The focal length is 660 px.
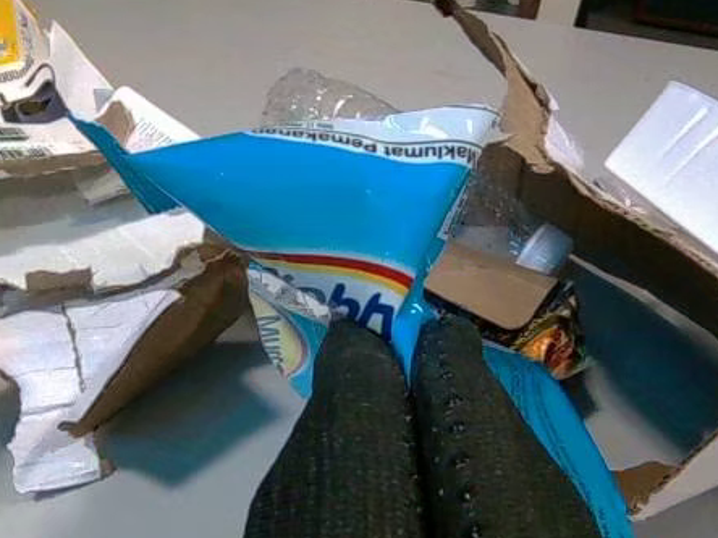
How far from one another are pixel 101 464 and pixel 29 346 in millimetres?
46

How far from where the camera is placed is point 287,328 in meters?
0.13

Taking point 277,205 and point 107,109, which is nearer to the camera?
point 277,205

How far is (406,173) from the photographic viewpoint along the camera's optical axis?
0.323ft

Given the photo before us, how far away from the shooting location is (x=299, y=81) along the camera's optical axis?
314 mm

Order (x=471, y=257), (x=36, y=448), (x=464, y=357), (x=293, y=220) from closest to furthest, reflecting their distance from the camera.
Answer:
(x=464, y=357)
(x=293, y=220)
(x=36, y=448)
(x=471, y=257)

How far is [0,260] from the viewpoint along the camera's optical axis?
0.22 m

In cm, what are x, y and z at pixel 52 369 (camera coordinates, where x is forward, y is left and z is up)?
(20.6, 9.9, -3.2)

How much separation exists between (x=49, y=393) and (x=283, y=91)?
0.18 meters

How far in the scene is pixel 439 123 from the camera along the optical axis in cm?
9.8

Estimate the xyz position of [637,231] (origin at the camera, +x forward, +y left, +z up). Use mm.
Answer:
(161, -69, 9)

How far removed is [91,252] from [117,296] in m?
0.02

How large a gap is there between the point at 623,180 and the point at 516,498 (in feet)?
0.58

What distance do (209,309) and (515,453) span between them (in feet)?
0.51

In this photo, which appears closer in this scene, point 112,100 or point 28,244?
point 28,244

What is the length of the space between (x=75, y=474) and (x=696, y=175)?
0.21 meters

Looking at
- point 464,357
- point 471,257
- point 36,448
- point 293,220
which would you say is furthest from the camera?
point 471,257

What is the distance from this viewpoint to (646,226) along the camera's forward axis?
153mm

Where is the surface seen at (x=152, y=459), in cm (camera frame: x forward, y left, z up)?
(20.7, 6.7, -6.2)

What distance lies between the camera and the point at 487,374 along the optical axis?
79 mm

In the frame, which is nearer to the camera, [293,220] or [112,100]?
[293,220]

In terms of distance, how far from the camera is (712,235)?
0.18 meters

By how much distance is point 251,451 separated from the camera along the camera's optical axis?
8.32 inches
